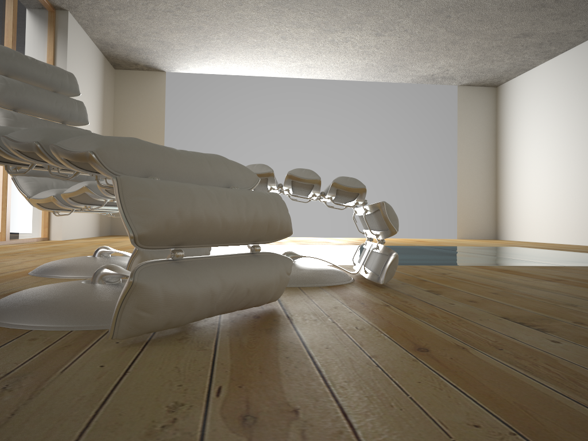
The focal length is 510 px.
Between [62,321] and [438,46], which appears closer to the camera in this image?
[62,321]

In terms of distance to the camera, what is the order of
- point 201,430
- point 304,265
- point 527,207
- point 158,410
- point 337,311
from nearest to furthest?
point 201,430 < point 158,410 < point 337,311 < point 304,265 < point 527,207

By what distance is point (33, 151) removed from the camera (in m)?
1.01

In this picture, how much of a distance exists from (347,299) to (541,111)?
6558 mm

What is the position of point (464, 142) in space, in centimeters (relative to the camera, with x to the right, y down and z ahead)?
(271, -100, 811)

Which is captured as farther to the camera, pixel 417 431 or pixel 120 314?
pixel 120 314

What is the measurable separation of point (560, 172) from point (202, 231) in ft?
21.7

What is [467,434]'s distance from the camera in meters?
0.54

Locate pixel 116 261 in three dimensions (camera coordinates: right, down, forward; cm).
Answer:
(-72, 23, 207)

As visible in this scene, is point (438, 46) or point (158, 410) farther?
point (438, 46)

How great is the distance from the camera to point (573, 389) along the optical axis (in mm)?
693

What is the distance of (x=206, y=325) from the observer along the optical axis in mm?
1082

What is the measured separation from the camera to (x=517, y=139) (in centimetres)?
757

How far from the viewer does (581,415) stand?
1.96 ft

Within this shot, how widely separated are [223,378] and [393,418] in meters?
0.26

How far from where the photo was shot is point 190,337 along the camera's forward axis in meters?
0.97

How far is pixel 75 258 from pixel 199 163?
3.95 ft

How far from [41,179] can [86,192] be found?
311mm

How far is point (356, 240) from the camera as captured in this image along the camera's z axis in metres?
6.80

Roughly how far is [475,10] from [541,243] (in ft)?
10.0

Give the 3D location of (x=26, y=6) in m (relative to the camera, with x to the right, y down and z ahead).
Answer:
(-2.48, -1.84, 4.72)

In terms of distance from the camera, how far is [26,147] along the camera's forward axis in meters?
1.01

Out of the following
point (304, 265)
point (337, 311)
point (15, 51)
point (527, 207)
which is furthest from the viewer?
point (527, 207)
